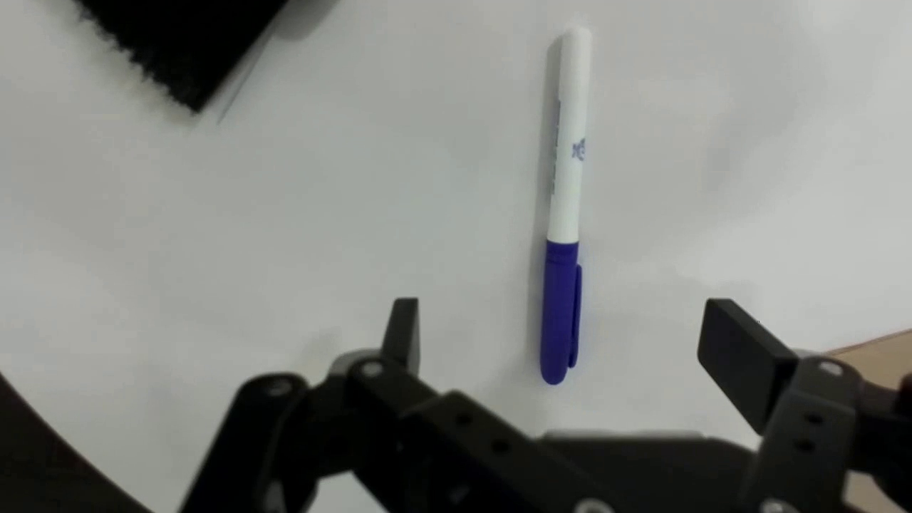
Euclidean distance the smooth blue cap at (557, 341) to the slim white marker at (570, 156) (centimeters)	7.7
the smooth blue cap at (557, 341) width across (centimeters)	1.7
